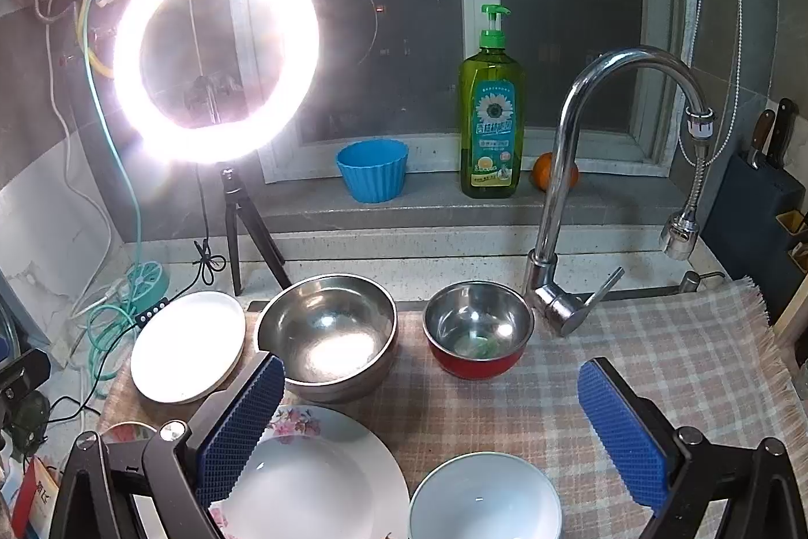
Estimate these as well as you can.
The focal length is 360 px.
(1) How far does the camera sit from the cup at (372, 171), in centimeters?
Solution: About 48.2 cm.
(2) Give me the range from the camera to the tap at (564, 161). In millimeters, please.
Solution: About 309 mm.
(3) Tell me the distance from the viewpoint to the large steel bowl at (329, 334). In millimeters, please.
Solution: About 365 mm.
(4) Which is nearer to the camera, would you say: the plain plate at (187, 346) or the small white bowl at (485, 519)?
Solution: The small white bowl.
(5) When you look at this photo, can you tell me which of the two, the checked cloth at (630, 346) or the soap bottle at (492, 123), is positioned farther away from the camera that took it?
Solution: The soap bottle.
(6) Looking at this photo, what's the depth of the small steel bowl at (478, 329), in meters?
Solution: About 0.379 m.
